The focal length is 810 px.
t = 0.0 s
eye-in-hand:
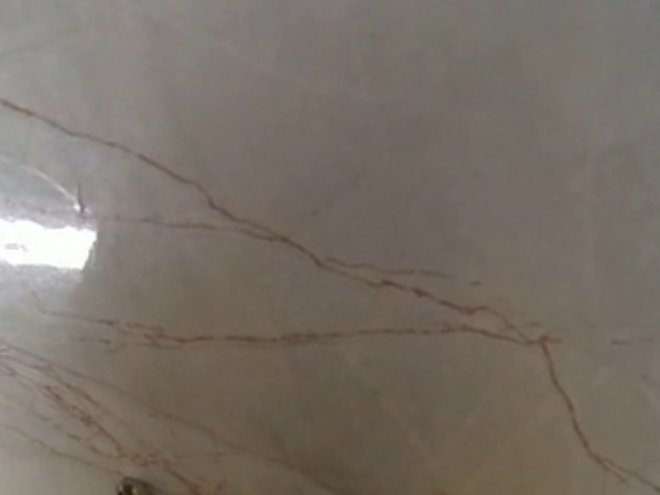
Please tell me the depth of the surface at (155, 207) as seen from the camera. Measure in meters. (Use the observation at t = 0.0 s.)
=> 0.075
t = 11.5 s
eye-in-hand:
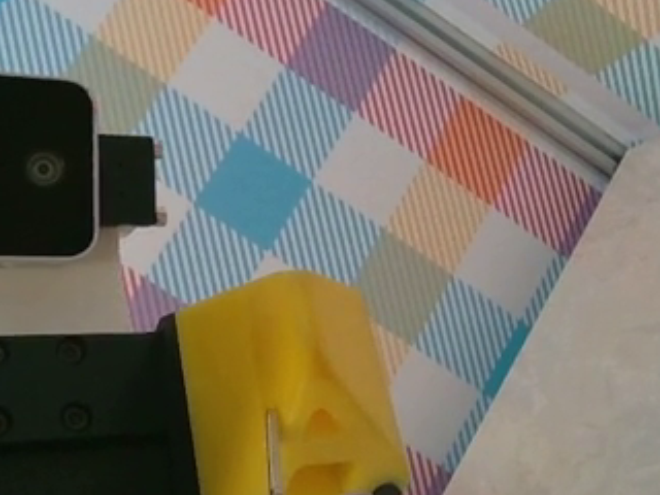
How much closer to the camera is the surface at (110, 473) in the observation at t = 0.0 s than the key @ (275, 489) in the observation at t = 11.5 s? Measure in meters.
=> 0.022
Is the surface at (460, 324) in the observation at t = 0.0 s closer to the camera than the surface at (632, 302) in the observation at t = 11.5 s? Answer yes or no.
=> Yes.
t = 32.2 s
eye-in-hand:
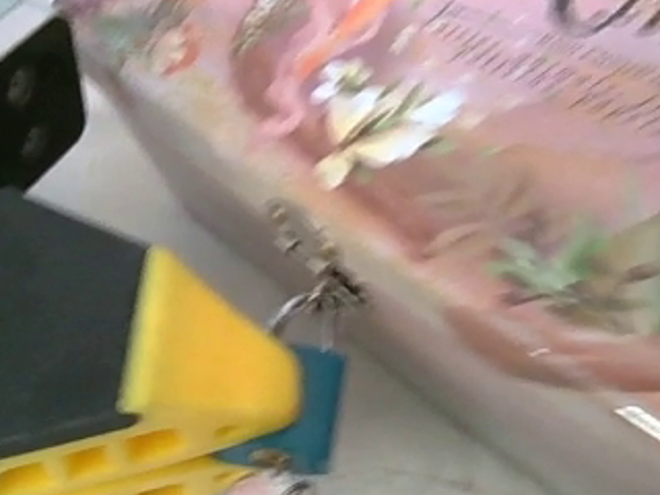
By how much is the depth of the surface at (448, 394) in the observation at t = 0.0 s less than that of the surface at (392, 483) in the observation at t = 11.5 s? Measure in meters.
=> 0.041
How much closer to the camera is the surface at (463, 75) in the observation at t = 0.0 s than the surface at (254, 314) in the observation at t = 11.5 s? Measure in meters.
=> 0.049
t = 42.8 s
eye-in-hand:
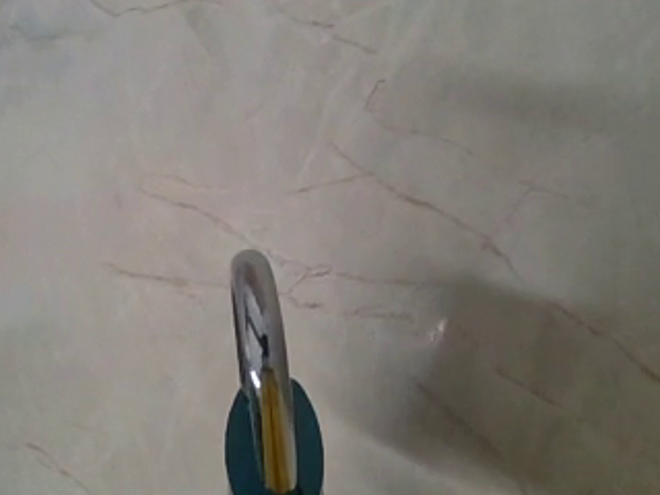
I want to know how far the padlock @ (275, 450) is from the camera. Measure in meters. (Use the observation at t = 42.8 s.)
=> 0.086
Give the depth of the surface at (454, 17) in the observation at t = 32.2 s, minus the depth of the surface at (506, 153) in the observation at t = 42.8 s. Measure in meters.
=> 0.086
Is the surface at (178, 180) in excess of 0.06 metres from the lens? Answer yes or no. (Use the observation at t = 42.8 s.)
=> Yes.
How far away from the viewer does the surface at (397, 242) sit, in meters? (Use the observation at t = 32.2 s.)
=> 0.153
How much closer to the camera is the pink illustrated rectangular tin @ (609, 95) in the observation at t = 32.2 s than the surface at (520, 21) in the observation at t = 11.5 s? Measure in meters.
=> 0.648
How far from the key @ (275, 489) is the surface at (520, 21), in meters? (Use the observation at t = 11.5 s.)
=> 0.763
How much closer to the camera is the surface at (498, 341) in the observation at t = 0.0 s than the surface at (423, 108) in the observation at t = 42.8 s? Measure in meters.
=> 0.026
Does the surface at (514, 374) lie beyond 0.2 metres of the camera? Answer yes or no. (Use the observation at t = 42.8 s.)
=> No.
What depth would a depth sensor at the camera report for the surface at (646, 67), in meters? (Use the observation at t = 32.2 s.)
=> 0.159
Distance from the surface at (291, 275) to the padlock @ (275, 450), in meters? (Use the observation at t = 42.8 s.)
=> 0.044
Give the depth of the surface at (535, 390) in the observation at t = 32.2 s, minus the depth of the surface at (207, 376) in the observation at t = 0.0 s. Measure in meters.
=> 0.058
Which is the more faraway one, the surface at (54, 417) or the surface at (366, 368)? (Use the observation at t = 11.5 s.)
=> surface at (54, 417)
